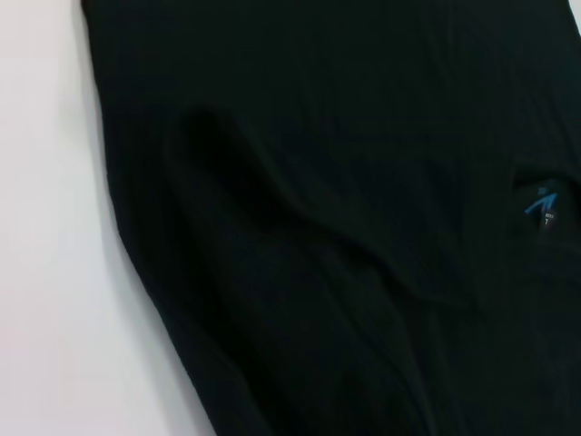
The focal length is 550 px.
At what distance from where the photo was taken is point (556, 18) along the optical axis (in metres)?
0.539

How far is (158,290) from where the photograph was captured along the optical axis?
0.193m

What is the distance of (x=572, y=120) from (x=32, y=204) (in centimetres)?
45.3

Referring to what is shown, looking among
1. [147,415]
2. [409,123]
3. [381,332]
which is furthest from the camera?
[409,123]

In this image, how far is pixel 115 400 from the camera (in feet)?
0.563

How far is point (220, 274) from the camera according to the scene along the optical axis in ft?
0.675

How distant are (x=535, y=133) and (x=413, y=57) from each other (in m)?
0.137

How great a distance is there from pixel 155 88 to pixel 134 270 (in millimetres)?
76

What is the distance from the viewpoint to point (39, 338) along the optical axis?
6.49 inches

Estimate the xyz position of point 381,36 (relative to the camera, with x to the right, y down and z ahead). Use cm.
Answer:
(5.9, -11.2, 33.9)

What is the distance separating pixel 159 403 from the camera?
0.180m

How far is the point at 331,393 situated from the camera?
0.218 meters

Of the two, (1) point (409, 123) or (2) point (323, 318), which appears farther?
(1) point (409, 123)

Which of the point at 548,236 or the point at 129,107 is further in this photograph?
the point at 548,236

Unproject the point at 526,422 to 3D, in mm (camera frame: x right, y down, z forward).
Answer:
(127, 106, 292)

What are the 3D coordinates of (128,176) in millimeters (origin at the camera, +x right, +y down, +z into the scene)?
(-56, -16, 201)

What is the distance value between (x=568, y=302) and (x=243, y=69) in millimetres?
255

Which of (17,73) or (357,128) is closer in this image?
(17,73)

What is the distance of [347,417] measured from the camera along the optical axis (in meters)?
0.219

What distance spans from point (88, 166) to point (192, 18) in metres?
0.092

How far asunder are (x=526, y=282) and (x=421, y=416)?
138mm

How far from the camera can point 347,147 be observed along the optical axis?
0.933 ft

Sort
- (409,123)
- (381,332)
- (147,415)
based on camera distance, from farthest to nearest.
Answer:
(409,123), (381,332), (147,415)
